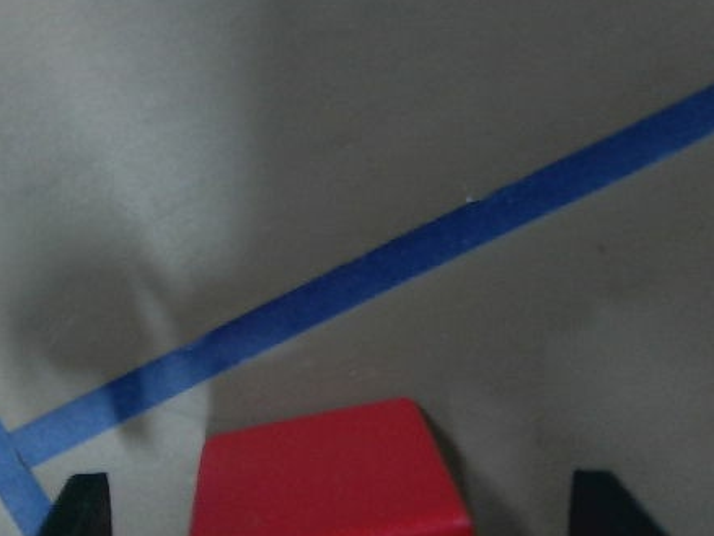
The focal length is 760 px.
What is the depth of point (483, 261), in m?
0.167
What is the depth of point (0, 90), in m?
0.157
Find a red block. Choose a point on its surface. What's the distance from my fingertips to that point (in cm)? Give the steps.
Where the fingertips would meet: pixel (346, 487), depth ≈ 16.0 cm
Red block: pixel (336, 507), depth ≈ 13.7 cm
Forward = object depth - fingertip depth = 13.7 - 16.0 = -2.3 cm
Right of the fingertips ≈ -0.4 cm
Down from the fingertips ≈ -0.5 cm
Total distance = sqrt(forward^2 + right^2 + down^2) = sqrt((-2.3)^2 + (-0.4)^2 + (-0.5)^2) = 2.4 cm
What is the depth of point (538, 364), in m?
0.172
